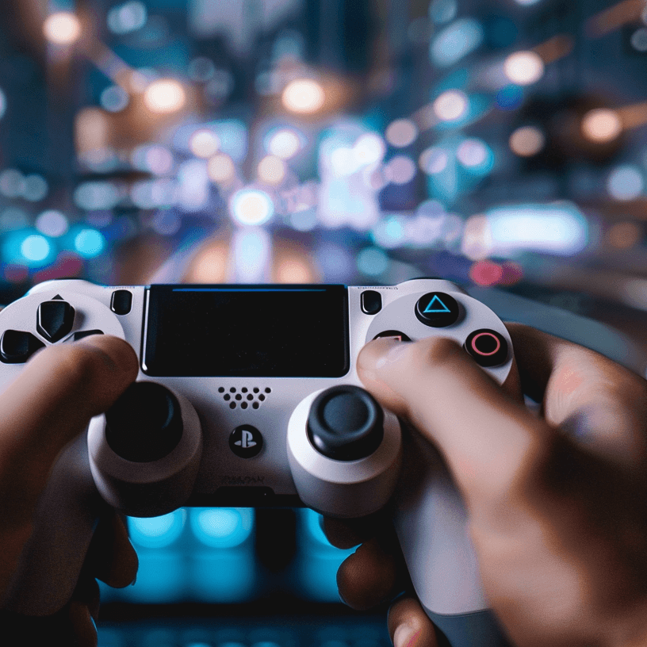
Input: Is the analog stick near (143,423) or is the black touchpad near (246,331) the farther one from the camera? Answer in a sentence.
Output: Comparing the analog stick near (143,423) with the black touchpad near (246,331), the object at greater depth is the black touchpad.
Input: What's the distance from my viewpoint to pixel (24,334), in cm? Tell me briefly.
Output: The z-distance from the camera to pixel (24,334) is 15.9 cm.
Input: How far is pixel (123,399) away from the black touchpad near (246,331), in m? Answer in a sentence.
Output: The vector from pixel (123,399) to the black touchpad near (246,331) has a length of 0.040 m.
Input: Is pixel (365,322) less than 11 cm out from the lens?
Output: no
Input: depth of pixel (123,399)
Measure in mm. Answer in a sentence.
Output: From the viewpoint of this photo, pixel (123,399) is 152 mm away.
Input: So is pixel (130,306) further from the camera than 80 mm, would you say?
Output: yes
